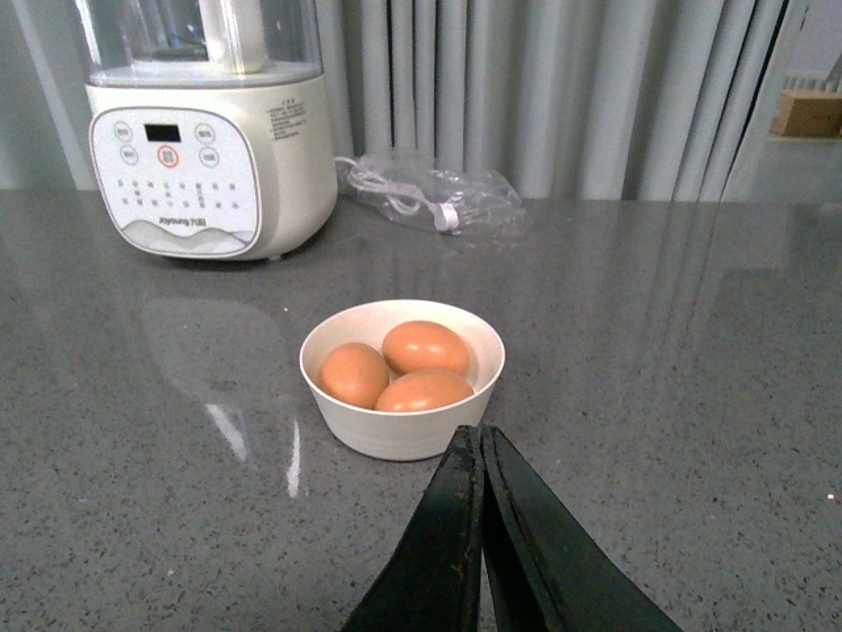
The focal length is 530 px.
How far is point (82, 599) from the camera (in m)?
0.220
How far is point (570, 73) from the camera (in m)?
0.657
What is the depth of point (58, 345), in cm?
39.7
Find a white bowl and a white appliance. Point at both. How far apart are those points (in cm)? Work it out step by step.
White bowl: at (382, 435), depth ≈ 27.0 cm
White appliance: at (212, 150), depth ≈ 43.4 cm
Gap in the image plane ≈ 25.3 cm
Depth gap = 43.4 - 27.0 = 16.4 cm
Distance = sqrt(gap in the image plane^2 + depth gap^2) = sqrt(25.3^2 + 16.4^2) = 30.2 cm
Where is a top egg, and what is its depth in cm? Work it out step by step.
Position in the image: (416, 345)
Edge pixels: (382, 346), (467, 348)
Span in pixels = sqrt((467 - 382)^2 + (348 - 346)^2) = 85 px
True span ≈ 5.4 cm
Distance = focal length * true span / span in pixels = 530 * 5.4 / 85 = 33.7 cm
